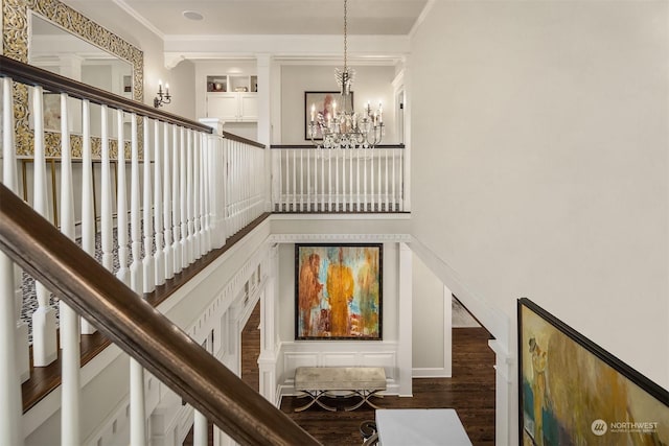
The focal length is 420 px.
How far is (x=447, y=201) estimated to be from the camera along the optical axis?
375 cm

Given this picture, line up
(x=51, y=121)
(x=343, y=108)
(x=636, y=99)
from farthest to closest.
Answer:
(x=343, y=108) → (x=51, y=121) → (x=636, y=99)

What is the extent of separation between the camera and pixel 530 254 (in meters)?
2.15

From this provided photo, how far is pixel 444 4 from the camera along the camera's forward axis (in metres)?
3.78

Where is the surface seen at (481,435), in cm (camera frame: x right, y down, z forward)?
(204, 294, 584)

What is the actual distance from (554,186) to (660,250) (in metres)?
0.66

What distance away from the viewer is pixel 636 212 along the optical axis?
4.58 feet

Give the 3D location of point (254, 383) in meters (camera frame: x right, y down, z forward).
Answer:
(-1.41, 2.84, 7.43)

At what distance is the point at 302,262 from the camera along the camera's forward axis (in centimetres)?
699

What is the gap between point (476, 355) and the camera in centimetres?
815

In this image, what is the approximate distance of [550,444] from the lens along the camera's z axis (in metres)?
1.96

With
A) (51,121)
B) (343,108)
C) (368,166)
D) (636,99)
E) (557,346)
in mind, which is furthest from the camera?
(368,166)

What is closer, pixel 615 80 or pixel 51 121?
pixel 615 80

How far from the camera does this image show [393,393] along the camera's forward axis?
689 cm

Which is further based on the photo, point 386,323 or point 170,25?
point 386,323

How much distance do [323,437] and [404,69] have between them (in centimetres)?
514

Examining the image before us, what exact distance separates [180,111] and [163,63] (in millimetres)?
1144

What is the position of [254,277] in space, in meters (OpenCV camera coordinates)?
(-0.95, 0.64, 4.98)

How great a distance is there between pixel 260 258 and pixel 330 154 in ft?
5.79

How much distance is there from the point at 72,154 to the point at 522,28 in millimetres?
3384

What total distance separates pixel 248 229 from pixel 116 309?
3343 millimetres

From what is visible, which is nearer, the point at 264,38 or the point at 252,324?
the point at 264,38

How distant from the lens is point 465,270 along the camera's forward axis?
10.5ft
